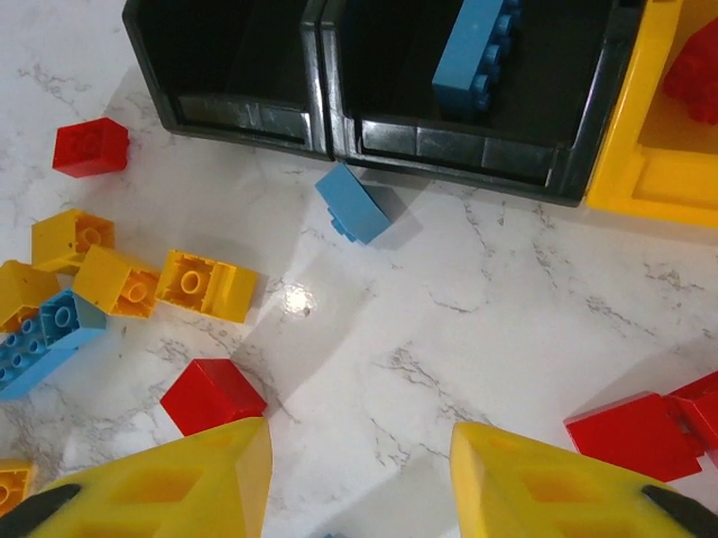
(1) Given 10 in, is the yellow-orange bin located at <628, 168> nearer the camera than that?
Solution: yes
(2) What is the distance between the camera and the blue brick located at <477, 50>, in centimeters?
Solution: ~20.8 cm
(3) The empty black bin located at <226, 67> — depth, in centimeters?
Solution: ~28.8 cm
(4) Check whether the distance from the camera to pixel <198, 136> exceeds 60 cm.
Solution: no
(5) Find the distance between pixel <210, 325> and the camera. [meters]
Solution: ~0.271 m
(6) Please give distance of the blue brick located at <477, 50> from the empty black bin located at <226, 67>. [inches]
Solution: ~6.6 in
